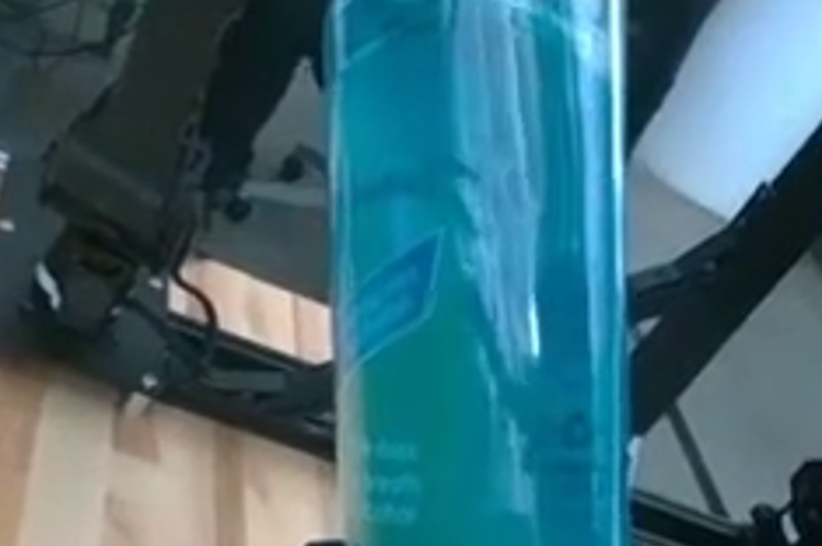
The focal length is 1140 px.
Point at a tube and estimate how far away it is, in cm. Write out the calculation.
Location: (477, 362)
Endpoints: (335, 262), (625, 259)
Apparent span = √((625 - 335)² + (262 - 259)²) = 290 px
Physical span ≈ 2.5 cm
Distance = focal length × physical span / apparent span = 1140 × 2.5 / 290 = 9.8 cm
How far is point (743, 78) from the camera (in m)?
4.66
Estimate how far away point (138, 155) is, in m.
0.61
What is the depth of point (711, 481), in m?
2.93
